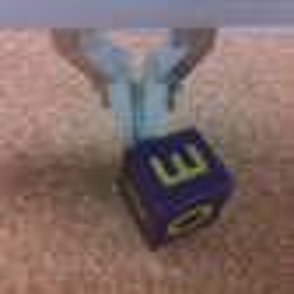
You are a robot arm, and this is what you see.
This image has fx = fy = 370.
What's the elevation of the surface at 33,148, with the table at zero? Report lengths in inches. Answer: 0.0 inches
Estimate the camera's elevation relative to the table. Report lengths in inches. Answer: 6.0 inches
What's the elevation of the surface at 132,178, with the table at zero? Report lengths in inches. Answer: 1.1 inches
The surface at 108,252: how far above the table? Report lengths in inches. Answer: 0.0 inches
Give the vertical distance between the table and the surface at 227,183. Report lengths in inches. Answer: 1.2 inches
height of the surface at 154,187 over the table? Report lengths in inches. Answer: 1.4 inches
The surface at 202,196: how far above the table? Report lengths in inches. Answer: 1.1 inches
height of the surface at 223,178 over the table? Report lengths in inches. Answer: 1.3 inches
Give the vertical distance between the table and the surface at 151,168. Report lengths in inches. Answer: 1.2 inches
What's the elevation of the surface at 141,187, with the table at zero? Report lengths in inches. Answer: 1.3 inches
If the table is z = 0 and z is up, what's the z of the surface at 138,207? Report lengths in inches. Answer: 0.6 inches
